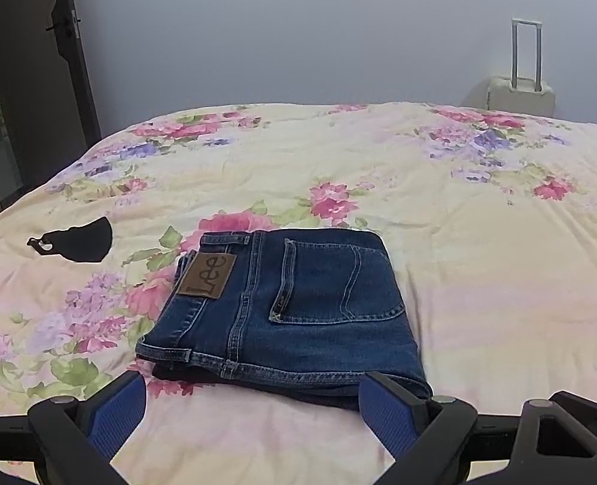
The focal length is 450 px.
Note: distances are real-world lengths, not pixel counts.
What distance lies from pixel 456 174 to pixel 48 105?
2.453 meters

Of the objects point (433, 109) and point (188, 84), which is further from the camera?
point (188, 84)

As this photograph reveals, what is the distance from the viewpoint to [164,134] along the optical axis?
1138 mm

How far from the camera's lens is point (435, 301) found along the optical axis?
504 millimetres

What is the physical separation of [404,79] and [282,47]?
658 mm

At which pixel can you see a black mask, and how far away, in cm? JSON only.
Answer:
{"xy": [79, 241], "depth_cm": 66.1}

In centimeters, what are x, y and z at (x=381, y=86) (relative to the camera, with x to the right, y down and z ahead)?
(45.0, -82.1, 222.7)

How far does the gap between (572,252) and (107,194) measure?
0.820 meters

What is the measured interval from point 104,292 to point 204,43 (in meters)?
2.082

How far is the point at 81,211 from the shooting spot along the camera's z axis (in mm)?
736

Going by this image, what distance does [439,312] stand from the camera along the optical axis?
487 mm

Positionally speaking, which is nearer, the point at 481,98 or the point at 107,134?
the point at 481,98

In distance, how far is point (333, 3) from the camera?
6.735ft

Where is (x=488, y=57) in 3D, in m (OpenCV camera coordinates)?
(1.002, -0.965, 2.030)

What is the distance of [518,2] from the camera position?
184.9 centimetres

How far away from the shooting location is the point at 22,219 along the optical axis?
73.4cm

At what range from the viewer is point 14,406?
35.7 centimetres

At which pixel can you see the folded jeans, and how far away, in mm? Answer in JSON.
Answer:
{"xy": [292, 316], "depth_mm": 444}
